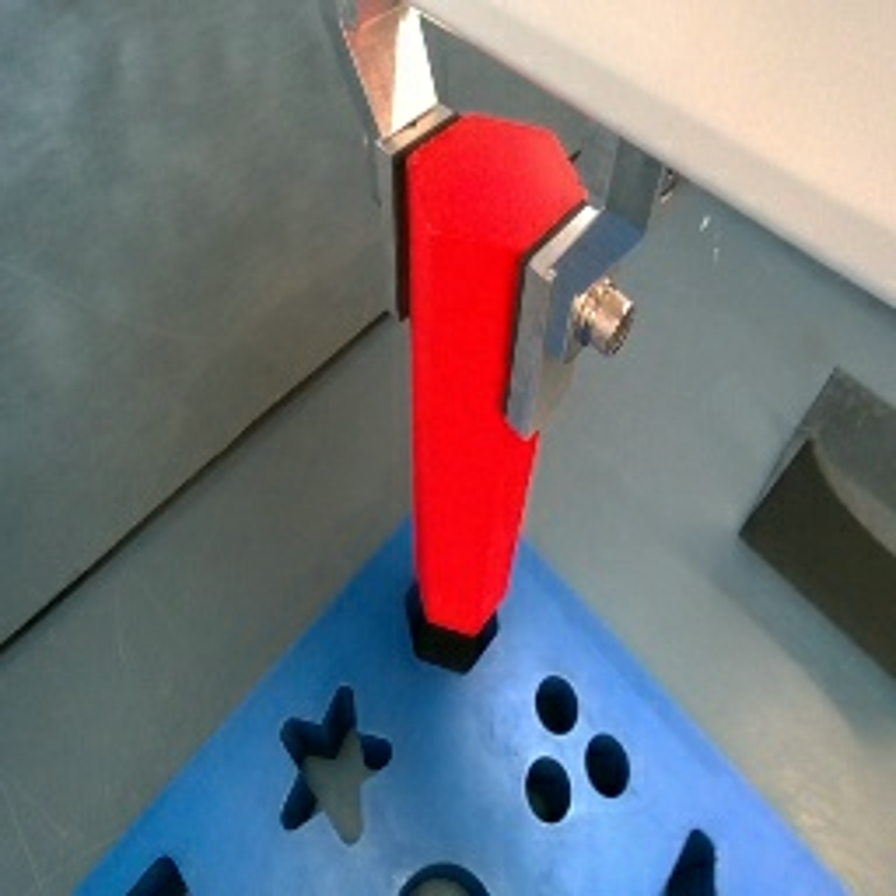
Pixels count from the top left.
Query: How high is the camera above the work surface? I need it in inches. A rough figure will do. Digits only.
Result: 11
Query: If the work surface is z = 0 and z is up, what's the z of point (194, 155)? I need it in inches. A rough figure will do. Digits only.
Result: 4
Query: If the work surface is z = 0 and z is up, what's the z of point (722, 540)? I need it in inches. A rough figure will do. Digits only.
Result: 0
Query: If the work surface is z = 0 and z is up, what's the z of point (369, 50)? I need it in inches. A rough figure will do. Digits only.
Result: 9
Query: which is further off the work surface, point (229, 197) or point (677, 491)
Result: point (229, 197)
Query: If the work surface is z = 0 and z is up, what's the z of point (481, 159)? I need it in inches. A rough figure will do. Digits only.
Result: 8
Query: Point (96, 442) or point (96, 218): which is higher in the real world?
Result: point (96, 218)
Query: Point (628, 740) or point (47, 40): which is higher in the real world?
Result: point (47, 40)
